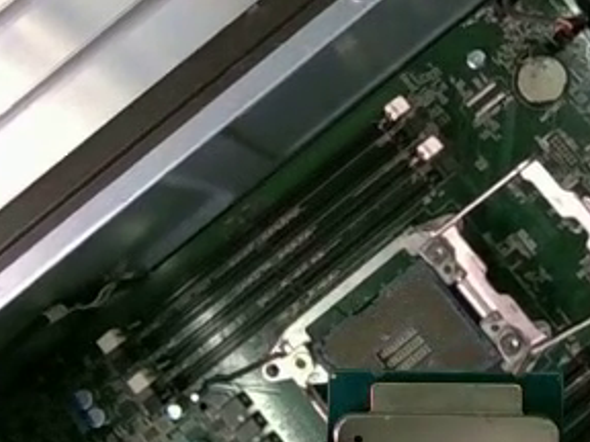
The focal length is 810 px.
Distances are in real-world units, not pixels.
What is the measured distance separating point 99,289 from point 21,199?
0.14 m

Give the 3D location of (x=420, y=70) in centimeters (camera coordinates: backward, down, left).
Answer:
(-33.2, -6.3, -5.3)

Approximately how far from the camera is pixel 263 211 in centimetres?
33.9

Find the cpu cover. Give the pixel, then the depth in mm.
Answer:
(566, 246), 324 mm

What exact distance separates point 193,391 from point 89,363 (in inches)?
1.80

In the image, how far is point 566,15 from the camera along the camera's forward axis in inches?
12.74

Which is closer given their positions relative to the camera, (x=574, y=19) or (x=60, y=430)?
(x=574, y=19)

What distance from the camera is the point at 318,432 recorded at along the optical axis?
1.098ft

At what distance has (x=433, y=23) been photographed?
1.017 feet

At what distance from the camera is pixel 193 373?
13.47 inches

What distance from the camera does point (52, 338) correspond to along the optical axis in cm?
33.1

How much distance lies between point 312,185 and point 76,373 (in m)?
0.12

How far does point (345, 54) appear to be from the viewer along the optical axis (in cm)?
25.7

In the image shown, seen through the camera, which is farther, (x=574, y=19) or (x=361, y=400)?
(x=574, y=19)

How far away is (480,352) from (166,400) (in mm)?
127

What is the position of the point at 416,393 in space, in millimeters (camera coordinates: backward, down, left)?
(-157, 33, -24)

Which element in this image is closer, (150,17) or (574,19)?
(574,19)

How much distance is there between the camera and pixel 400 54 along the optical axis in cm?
31.9
